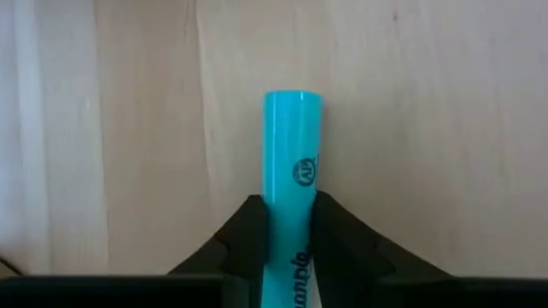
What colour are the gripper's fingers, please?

Black

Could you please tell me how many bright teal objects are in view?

Just one

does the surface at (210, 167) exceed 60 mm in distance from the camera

Yes

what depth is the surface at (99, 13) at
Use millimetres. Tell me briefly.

That's 126 mm.

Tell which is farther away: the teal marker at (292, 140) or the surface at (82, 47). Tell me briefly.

The surface at (82, 47) is further away.

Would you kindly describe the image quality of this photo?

The photo is somewhat soft and low in resolution, though the main shapes are clear.

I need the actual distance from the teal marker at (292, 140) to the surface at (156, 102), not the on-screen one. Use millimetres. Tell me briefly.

Around 57 mm.

